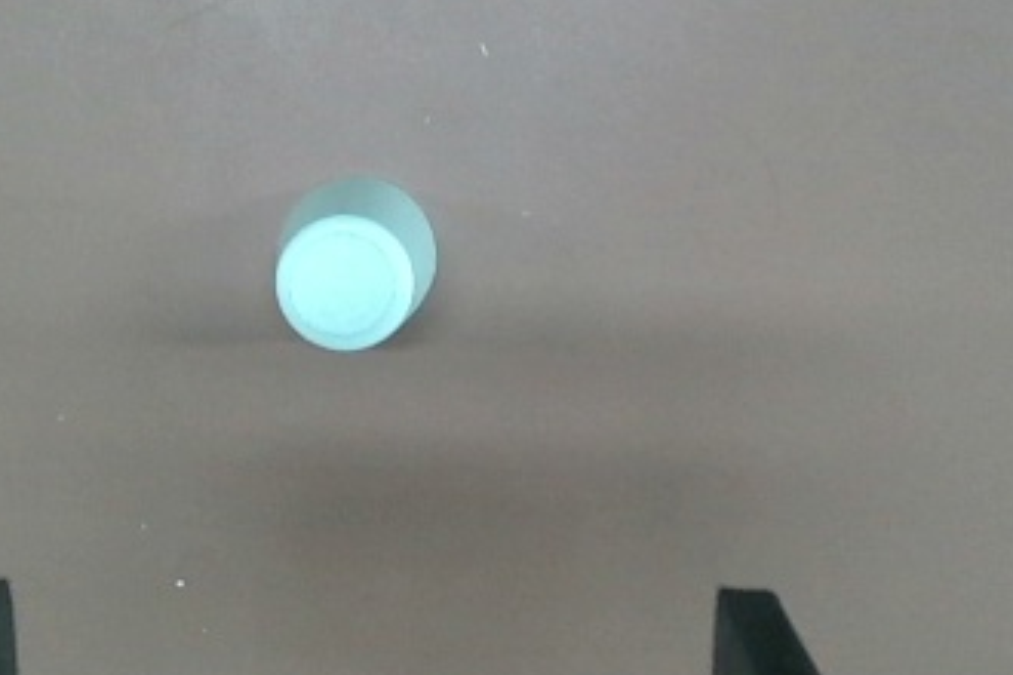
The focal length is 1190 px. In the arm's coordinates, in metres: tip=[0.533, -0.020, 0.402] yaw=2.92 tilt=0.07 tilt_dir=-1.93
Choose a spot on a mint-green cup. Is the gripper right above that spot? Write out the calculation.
Mint-green cup: pixel (351, 277)
Spot straight below the gripper: (415, 289)
Offset right in the picture ≈ -0.025 m
Offset up in the picture ≈ 0.007 m
Picture right, in the arm's axes = (cos(yaw), sin(yaw)) = (cos(2.92), sin(2.92)) = (-0.976, 0.220)
Picture up, in the arm's axes = (-sin(yaw), cos(yaw)) = (-0.220, -0.976)
Move = offset right × picture right + offset up × picture up = -0.025 × (-0.976, 0.220) + 0.007 × (-0.220, -0.976) = (0.023, -0.012) m
Target = tip + move = (0.533, -0.020) + (0.023, -0.012) = (0.556, -0.032) m
Distance to move = √(0.023² + (-0.012)²) = 0.026 m
Lined up (within 0.02 m)? 0.026 ≥ 0.02, so no
